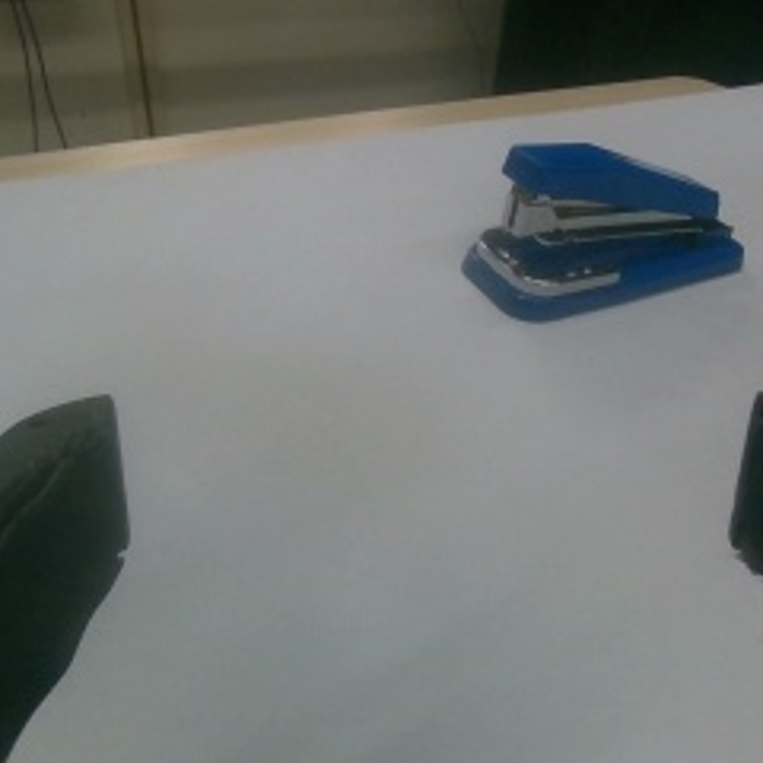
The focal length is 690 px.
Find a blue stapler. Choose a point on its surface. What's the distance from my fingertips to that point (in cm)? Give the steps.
Where the fingertips would meet: pixel (419, 421), depth ≈ 11.2 cm
Blue stapler: pixel (611, 233), depth ≈ 30.0 cm
Ahead = object depth - fingertip depth = 30.0 - 11.2 = 18.8 cm
Right of the fingertips ≈ 10.2 cm
Down from the fingertips ≈ -7.1 cm
Total distance = √(ahead² + right² + down²) = √(18.8² + 10.2² + (-7.1)²) = 22.5 cm
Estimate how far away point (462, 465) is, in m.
0.221
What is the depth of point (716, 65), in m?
0.954
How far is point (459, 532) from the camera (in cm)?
20.1
